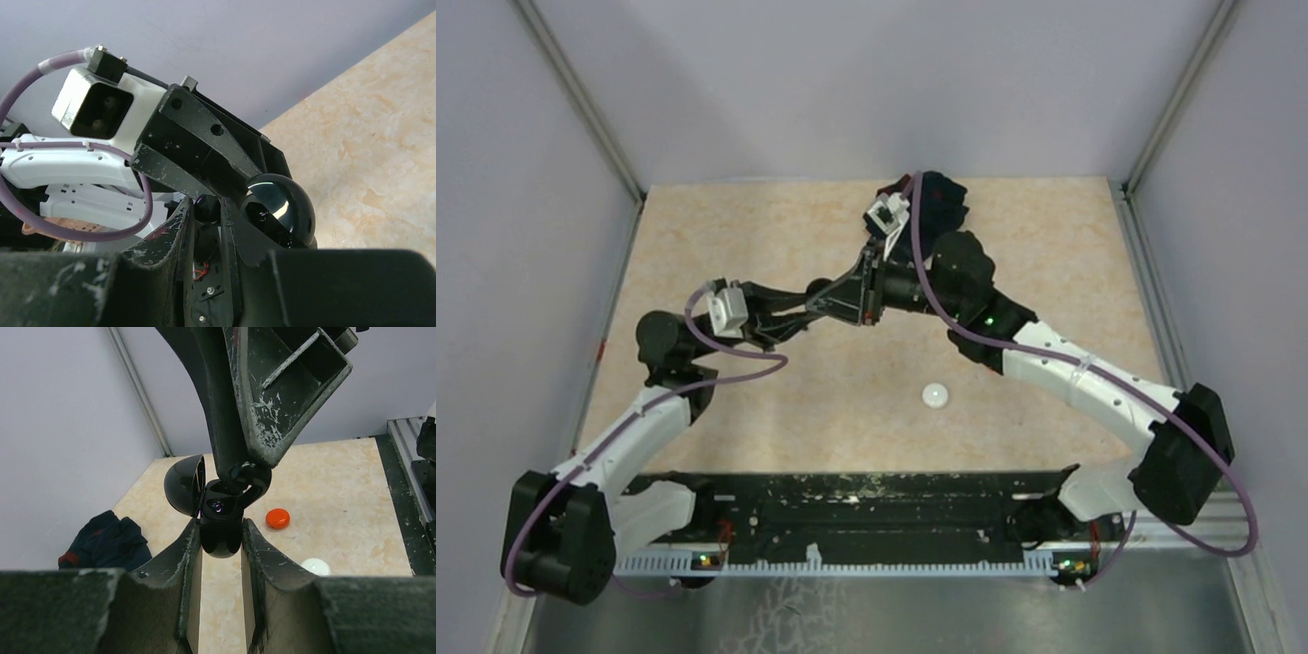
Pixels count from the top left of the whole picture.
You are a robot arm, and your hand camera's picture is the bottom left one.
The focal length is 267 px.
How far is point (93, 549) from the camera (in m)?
0.559
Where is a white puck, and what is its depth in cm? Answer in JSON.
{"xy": [315, 565], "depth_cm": 42.4}
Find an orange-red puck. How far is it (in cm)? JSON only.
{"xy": [277, 518], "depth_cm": 53.5}
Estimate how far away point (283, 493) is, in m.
0.622
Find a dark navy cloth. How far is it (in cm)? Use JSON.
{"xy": [105, 541], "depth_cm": 55.7}
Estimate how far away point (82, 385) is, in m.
0.687
